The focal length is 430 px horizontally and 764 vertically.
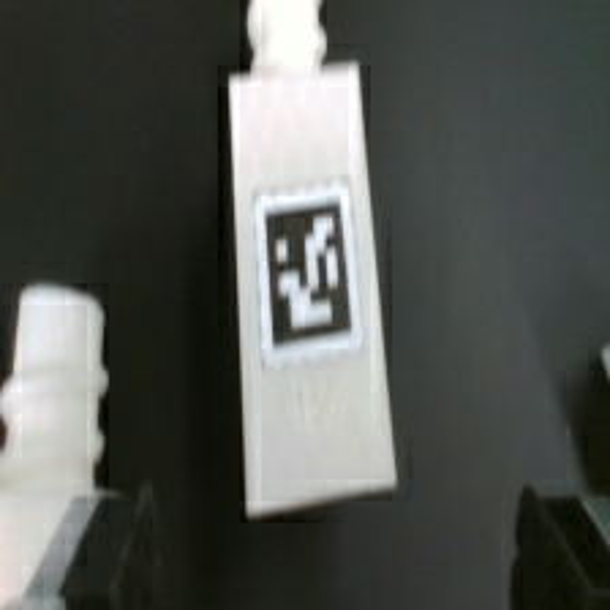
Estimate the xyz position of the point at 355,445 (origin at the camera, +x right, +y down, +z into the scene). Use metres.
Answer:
(0.011, 0.019, 0.102)

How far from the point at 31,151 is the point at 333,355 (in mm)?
113

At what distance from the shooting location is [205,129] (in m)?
0.15

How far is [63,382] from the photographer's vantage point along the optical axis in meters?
0.11

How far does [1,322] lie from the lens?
0.13m

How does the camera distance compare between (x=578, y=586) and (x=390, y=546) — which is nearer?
(x=578, y=586)

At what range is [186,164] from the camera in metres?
0.15

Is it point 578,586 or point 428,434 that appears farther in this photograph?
point 428,434

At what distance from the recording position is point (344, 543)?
13.0 centimetres

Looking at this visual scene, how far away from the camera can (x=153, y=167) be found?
0.15m

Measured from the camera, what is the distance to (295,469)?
10.0 cm

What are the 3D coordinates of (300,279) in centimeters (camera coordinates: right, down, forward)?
(-0.2, -0.3, 10.9)

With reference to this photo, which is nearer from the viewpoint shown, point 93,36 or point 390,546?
point 390,546

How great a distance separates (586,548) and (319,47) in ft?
0.33

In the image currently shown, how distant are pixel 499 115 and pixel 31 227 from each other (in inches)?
6.57

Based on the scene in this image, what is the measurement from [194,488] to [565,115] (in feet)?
0.51

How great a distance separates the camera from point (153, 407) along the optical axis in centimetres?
13.3

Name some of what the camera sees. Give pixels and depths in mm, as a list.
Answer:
- leg [309,287]: 109 mm
